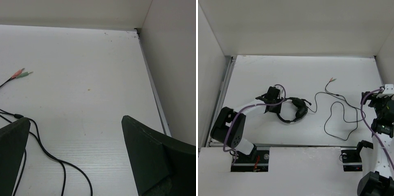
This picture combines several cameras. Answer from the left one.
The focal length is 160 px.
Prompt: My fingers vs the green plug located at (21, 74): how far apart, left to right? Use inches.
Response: 6.1 in left.

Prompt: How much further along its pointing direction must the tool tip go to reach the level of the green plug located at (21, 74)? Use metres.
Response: 0.248 m.

